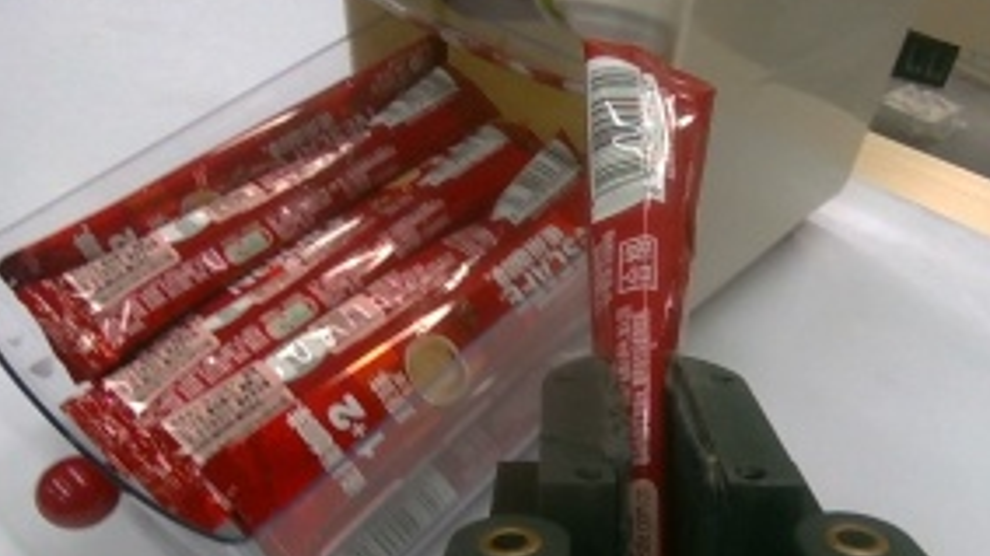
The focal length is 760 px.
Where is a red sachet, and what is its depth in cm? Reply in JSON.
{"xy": [323, 124], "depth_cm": 23.3}
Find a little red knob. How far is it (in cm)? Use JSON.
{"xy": [75, 487], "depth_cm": 17.2}
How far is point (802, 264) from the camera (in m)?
0.315
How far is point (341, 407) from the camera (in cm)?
16.2
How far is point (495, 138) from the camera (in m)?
0.233
